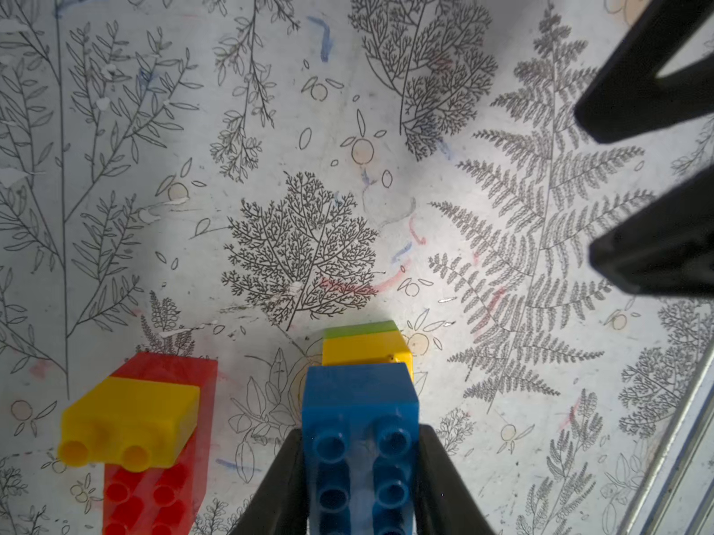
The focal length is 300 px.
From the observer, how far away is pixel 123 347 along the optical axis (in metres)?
0.123

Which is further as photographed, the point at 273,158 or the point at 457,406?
the point at 457,406

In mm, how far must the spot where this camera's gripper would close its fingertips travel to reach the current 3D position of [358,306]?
50

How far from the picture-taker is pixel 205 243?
11.9 cm

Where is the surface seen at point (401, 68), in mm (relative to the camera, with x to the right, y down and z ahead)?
(17, -71, 116)

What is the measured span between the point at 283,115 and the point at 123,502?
14.6 centimetres

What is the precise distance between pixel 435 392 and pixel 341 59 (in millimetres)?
137

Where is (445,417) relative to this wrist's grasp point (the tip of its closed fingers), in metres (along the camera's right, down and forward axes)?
(0.042, 0.017, 0.050)

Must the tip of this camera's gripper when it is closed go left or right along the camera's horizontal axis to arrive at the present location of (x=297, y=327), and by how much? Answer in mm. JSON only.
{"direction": "left", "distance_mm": 26}

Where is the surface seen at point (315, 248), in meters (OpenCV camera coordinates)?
(-0.017, -0.007, 0.124)

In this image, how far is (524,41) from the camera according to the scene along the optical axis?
119mm

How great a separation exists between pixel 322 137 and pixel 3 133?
0.111m

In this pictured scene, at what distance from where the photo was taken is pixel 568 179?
130 millimetres

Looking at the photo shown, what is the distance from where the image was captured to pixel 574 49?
0.121m

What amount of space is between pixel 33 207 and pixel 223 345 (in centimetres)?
8.3

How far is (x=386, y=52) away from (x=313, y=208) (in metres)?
0.061

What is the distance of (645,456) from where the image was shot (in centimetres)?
16.2

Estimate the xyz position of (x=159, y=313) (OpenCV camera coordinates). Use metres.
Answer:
(-0.080, 0.017, 0.122)

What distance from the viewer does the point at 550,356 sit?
14.5 cm

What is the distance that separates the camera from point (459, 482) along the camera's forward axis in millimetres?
70

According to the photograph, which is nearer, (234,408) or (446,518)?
(446,518)

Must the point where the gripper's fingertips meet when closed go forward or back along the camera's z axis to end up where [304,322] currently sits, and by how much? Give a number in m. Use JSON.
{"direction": "forward", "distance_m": 0.034}

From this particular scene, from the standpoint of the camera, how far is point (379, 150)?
12.0 centimetres

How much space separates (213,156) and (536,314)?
0.498 ft

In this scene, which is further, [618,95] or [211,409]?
[211,409]

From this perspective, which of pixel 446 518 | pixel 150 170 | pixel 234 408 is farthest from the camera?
pixel 234 408

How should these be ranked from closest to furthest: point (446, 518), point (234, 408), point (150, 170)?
point (446, 518) → point (150, 170) → point (234, 408)
